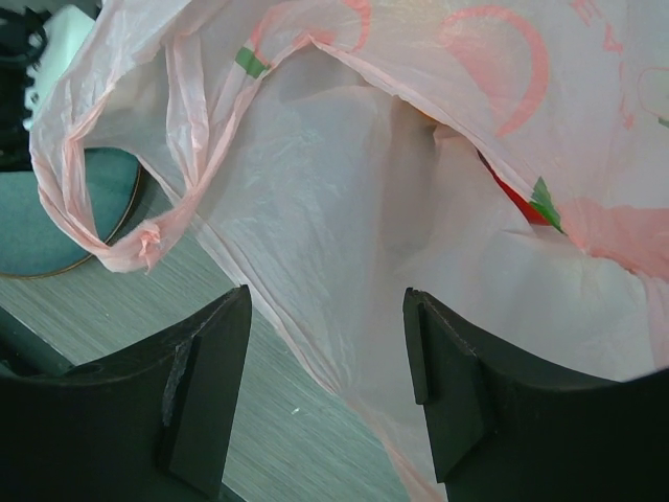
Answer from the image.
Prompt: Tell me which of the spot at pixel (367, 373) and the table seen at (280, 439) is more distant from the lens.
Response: The table seen at (280, 439) lies farther out.

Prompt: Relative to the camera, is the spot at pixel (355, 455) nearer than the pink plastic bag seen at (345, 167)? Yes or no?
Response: No.

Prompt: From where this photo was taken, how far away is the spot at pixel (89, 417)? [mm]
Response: About 54 mm.

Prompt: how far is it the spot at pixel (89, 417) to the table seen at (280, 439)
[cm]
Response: I'd say 34.9 cm.

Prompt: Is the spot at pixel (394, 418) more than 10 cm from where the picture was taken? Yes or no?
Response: Yes.

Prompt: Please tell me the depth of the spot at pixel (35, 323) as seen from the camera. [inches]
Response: The camera is 14.9 in from the spot at pixel (35, 323).

